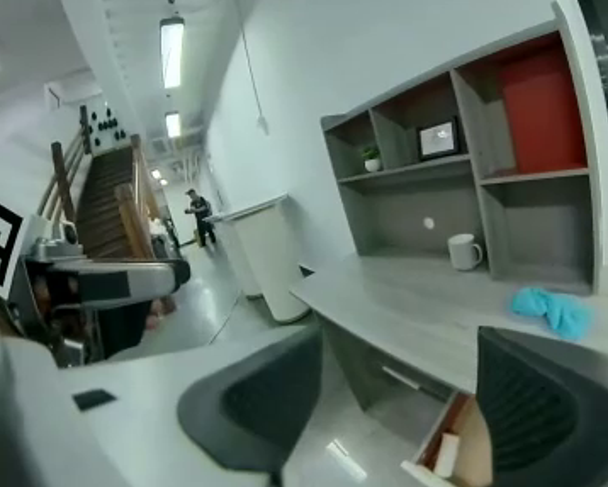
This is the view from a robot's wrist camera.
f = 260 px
Operator: Is the surface at (445, 389) at less than 43 inches from the camera?
Robot: yes
Operator: Give me the range from the camera to the surface at (398, 226).
Robot: 39.6 inches
Operator: Can you tell how far the surface at (248, 241) is from the camera?
Robot: 64.7 inches
Operator: Work out how far the surface at (274, 111) is from the surface at (174, 221).
Robot: 177.2 inches
Operator: Need depth of the surface at (274, 111) from the camera.
Robot: 67.6 inches
Operator: Give me the difference in range between the surface at (174, 221) and the surface at (600, 326), the first being farther.
Robot: 204.8 inches
